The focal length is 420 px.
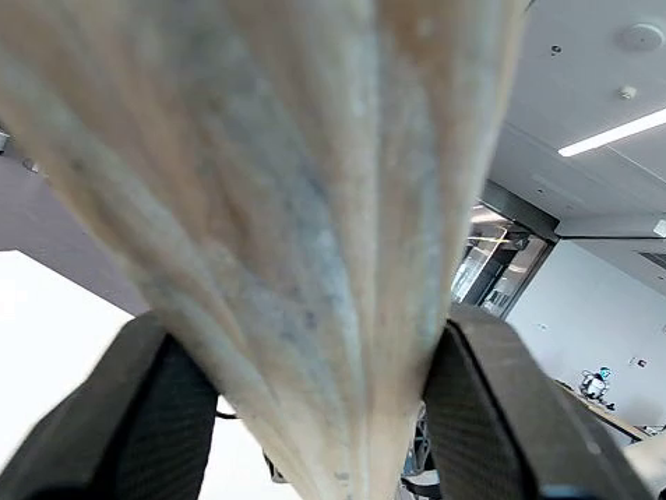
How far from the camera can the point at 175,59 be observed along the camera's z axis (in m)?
0.040

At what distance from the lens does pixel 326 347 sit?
64 millimetres

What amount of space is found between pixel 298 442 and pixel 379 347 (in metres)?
0.033

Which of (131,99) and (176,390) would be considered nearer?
(131,99)

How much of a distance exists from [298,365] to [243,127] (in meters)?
0.039

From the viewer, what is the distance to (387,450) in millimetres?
93

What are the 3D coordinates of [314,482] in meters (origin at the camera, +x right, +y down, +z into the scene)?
(-0.004, 0.056, 0.100)

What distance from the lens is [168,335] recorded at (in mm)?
68

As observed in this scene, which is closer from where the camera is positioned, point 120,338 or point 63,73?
point 63,73

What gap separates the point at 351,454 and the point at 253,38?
79mm

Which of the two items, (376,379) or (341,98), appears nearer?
(341,98)

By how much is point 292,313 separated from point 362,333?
0.46 inches

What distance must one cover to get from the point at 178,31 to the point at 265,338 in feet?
0.134

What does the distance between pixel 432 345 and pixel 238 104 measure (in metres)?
0.050

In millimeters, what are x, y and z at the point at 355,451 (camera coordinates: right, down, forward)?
(5, 42, 86)

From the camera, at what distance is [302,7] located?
0.038 m

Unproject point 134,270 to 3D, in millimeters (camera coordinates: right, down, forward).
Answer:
(-27, 3, 57)

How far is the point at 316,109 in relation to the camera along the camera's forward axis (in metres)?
0.043

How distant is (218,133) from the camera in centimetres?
4.4

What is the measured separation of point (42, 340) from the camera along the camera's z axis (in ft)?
1.598

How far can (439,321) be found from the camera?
0.068m
